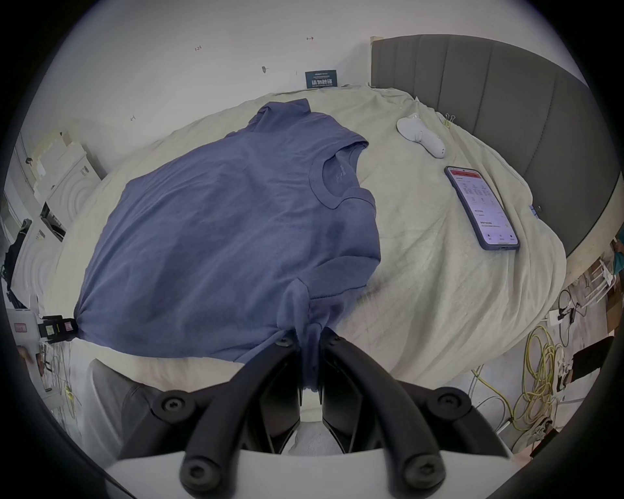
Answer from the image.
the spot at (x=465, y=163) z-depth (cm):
24.0
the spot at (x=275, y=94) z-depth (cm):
77.2
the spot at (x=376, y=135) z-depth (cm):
29.9
